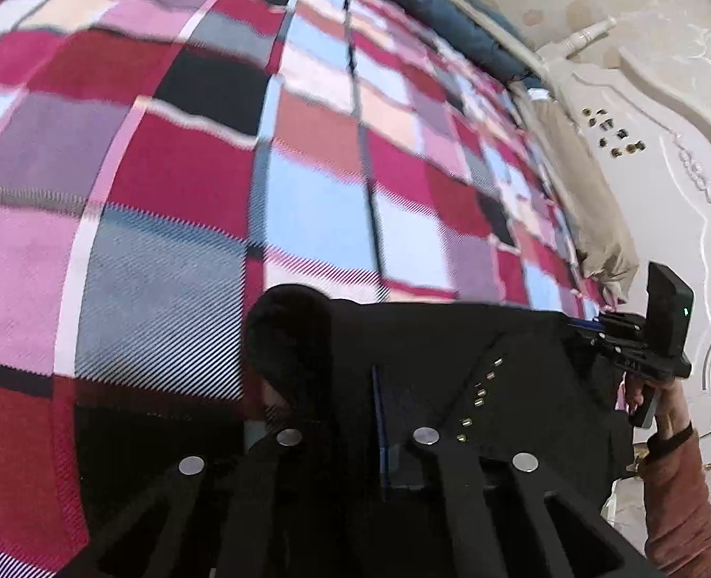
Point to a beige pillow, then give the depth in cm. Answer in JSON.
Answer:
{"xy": [592, 215], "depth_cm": 49.2}

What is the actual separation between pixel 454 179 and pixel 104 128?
0.254m

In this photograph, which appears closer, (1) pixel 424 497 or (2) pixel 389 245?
(1) pixel 424 497

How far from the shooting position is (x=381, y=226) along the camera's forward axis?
0.175 meters

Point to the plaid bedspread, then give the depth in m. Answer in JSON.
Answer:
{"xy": [157, 163], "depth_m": 0.103}

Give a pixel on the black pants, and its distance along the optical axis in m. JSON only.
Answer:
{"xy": [409, 341], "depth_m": 0.157}

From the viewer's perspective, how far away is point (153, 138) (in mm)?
103

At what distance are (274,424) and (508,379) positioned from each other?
0.545ft

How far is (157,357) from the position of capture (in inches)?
3.39

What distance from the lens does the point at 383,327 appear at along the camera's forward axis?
0.487 feet

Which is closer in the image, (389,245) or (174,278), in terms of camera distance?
(174,278)

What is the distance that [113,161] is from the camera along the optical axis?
0.090 meters

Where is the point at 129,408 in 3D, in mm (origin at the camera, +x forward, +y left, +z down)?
(75, 69, 36)

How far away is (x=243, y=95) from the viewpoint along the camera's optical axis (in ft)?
0.463

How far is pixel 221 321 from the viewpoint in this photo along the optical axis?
0.341 feet

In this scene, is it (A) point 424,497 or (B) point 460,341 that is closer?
(A) point 424,497

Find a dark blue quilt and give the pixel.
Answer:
[424, 1]

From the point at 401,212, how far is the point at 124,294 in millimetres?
156

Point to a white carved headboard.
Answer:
(670, 163)

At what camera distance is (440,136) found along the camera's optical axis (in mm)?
275

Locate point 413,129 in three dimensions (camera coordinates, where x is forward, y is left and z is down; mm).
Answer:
(244, -48, -134)

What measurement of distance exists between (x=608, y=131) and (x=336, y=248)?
116.9cm

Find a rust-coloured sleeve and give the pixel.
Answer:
(681, 514)
